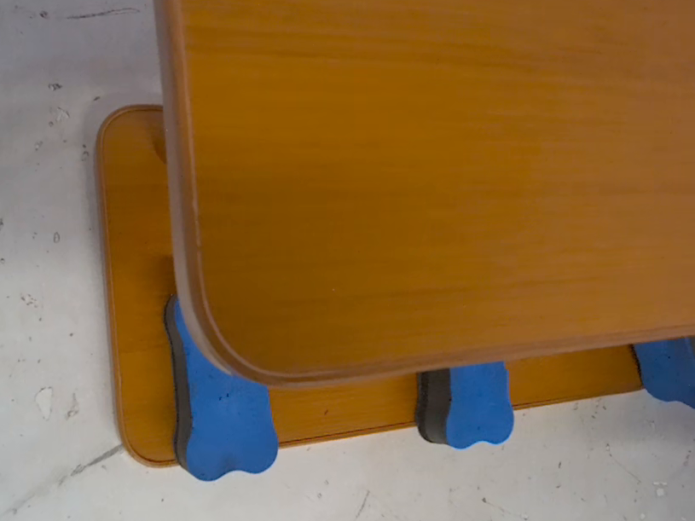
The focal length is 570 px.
Prompt: I'm trying to figure out how much farther back point (574,431) is than point (34,441). Any idea?
[a] 13.1 cm
[b] 6.8 cm
Response: [a]

Prompt: Give the depth of point (535,308) relative to the camera.
[a] 6.5 cm
[b] 3.2 cm
[c] 12.9 cm
Response: [c]

Prompt: Find the distance between point (127,472) and the camera.
[a] 21.5 cm
[b] 11.1 cm
[c] 41.4 cm
[d] 5.8 cm
Response: [a]

Prompt: hey which is further back, point (234,446) or point (236,100)
[a] point (236,100)
[b] point (234,446)
Response: [b]

Prompt: Let me check the distance from point (127,472) to point (76,512).
Response: 2.5 cm

Prompt: How far do you reckon point (535,308) is from point (234,446)?
[a] 12.4 cm
[b] 24.1 cm
[c] 46.5 cm
Response: [a]

Prompt: How far apart are point (34,441) and point (574,431) in real space, point to point?
[a] 6.0 cm
[b] 58.2 cm
[c] 27.3 cm
[d] 12.8 cm
Response: [c]

